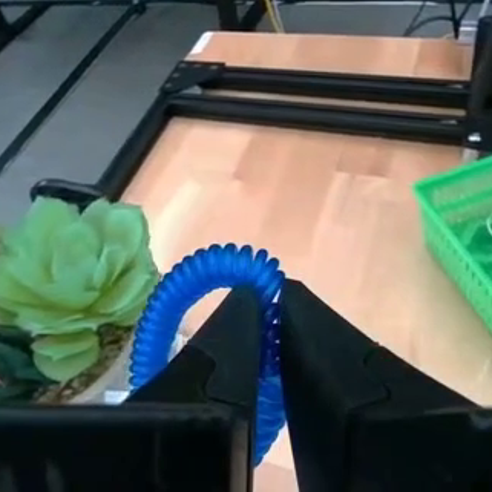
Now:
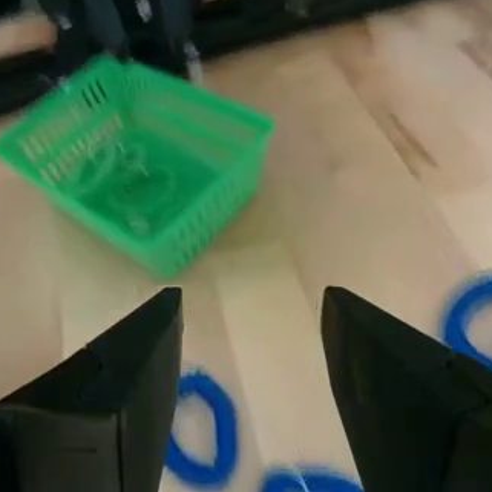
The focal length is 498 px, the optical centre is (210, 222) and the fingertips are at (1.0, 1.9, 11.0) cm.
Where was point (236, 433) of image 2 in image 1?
out of view
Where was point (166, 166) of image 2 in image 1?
out of view
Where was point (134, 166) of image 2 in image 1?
out of view
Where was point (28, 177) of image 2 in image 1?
[437, 221]
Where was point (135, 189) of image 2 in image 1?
out of view
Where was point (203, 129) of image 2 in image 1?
out of view
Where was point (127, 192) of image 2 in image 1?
out of view
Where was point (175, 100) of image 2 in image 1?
out of view
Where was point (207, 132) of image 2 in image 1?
out of view
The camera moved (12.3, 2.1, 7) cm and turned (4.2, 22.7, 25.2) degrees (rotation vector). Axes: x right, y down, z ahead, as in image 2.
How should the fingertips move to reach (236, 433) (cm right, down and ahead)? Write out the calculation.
Match in image 1: out of view, so can't triangulate
Estimated depth ≈ 23.7 cm
Right of the camera = (x − centre x) × depth / focal length = (236 − 210) × 23.7 / 498 = 1.2 cm
Down from the camera = (y − centre y) × depth / focal length = (433 − 222) × 23.7 / 498 = 10.0 cm
From the fingertips = (right, down, depth) − fingertips = (1.2, 10.0, 23.7) − (1.0, 1.9, 11.0) = (0.2, 8.1, 12.7) cm
If I closed now, would that point be between the fingertips? no
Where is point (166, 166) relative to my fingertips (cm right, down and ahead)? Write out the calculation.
Match in image 1: out of view, so can't triangulate
Estimated depth ≈ 34.7 cm
Right of the camera = (x − centre x) × depth / focal length = (166 − 210) × 34.7 / 498 = -3.1 cm
Down from the camera = (y − centre y) × depth / focal length = (166 − 222) × 34.7 / 498 = -3.9 cm
From the fingertips = (right, down, depth) − fingertips = (-3.1, -3.9, 34.7) − (1.0, 1.9, 11.0) = (-4.1, -5.8, 23.7) cm
If I closed now, would that point be between the fingertips? no
